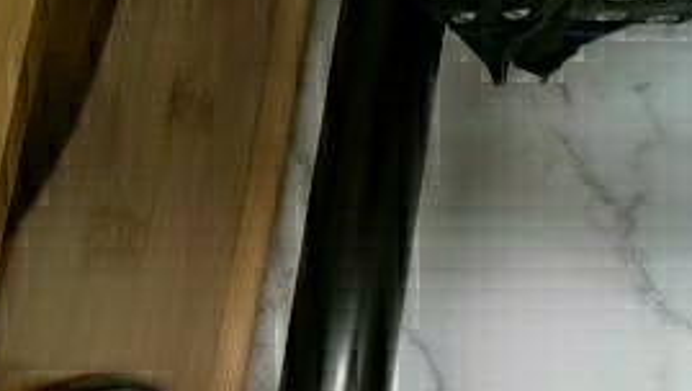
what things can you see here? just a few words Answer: wooden board, black bar, black gripper, marble-look surface
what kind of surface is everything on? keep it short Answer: a white marble-look surface with grey veins
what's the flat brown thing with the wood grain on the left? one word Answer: board
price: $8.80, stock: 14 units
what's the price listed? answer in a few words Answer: $8.80
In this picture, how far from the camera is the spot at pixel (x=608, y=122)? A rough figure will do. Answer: Roughly 21cm
